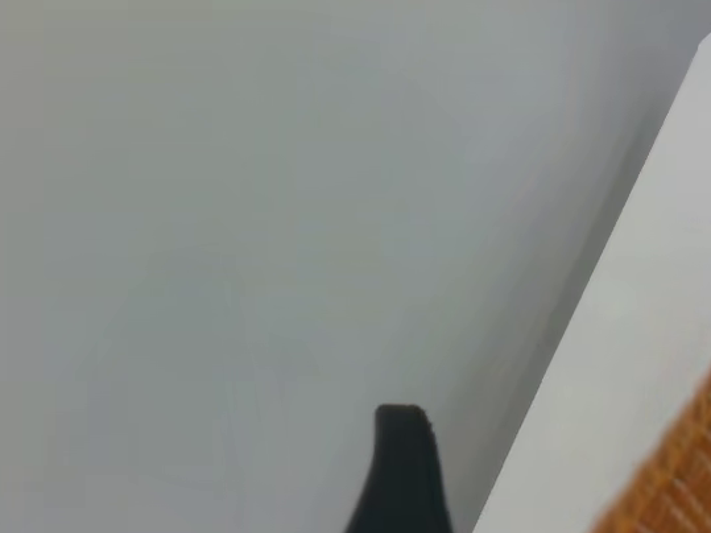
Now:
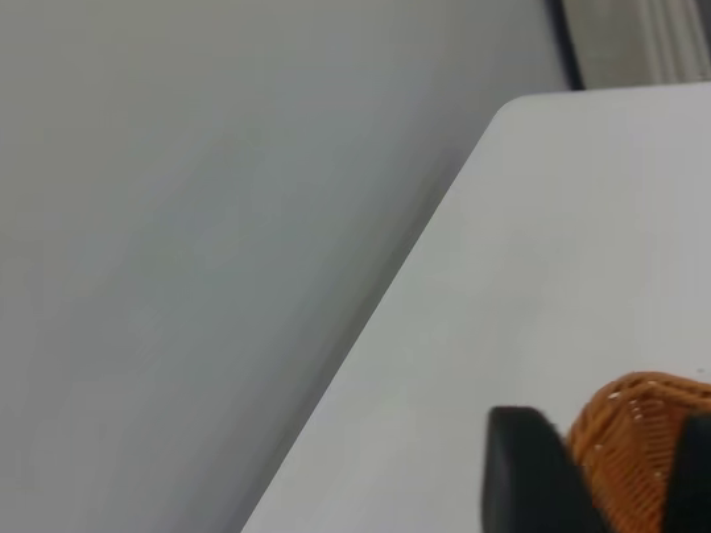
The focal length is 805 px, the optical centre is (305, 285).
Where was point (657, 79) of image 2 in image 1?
out of view
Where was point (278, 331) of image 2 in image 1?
[481, 322]
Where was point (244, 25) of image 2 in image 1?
[407, 2]
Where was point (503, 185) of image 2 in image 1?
out of view
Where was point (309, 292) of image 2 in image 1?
[510, 276]
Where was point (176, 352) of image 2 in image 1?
[376, 357]
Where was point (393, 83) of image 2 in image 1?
[578, 32]
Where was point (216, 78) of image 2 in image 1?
[384, 64]
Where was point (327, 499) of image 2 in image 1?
[562, 502]
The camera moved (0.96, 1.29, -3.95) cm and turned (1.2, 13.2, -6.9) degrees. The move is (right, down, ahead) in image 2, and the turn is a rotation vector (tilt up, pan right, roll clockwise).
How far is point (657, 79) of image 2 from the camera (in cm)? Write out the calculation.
Same point in image 1: out of view, so can't triangulate
Estimated depth: about 125.2 cm
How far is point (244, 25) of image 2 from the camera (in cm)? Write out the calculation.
Same point in image 1: (407, 2)
Lens distortion: small
Corrected for the turn = (407, 2) rotated by (-1.2, -13.2, 6.9) degrees = (253, 26)
Disparity in x = 253 - 244 = 9 px, too small to triangulate
Estimated depth: about 73.6 cm
